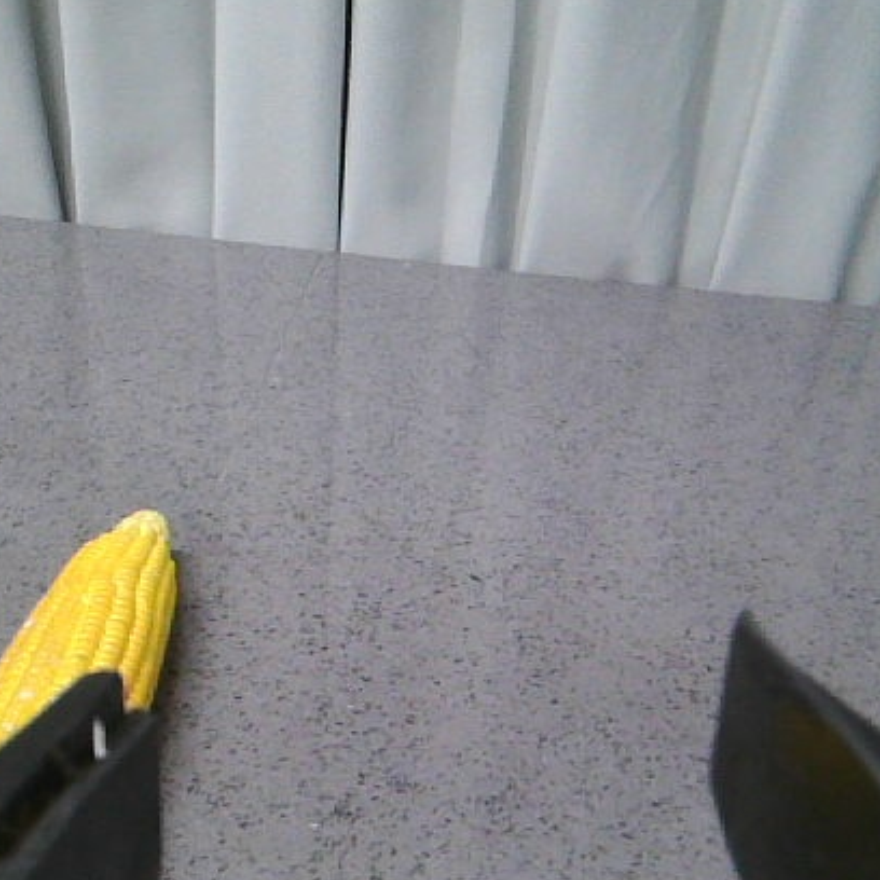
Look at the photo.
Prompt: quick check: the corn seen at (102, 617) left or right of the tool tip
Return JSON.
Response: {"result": "left"}

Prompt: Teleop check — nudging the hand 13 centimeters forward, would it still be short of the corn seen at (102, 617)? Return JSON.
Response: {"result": true}

